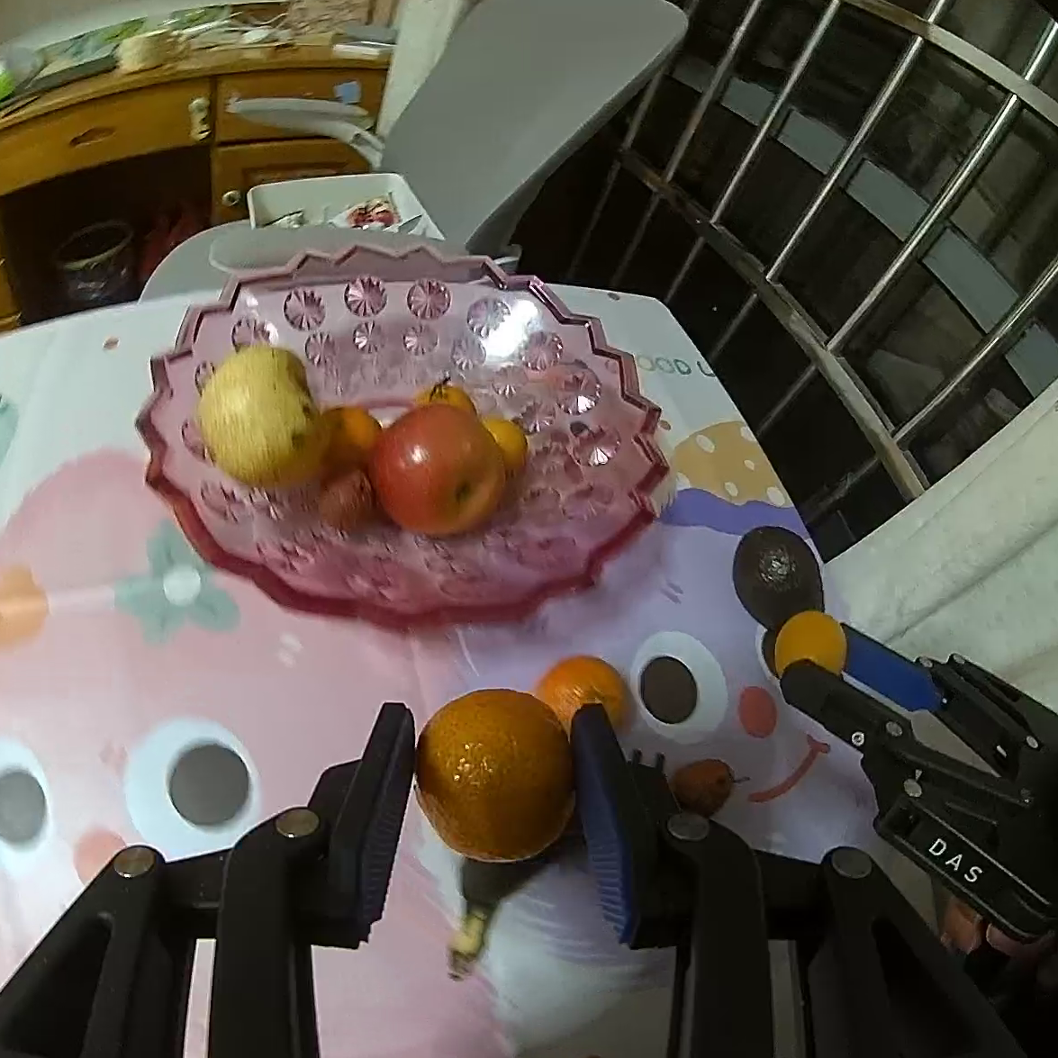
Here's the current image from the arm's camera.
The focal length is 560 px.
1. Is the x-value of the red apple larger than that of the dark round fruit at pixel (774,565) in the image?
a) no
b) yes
a)
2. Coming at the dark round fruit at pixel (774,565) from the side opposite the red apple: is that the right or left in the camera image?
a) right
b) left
a)
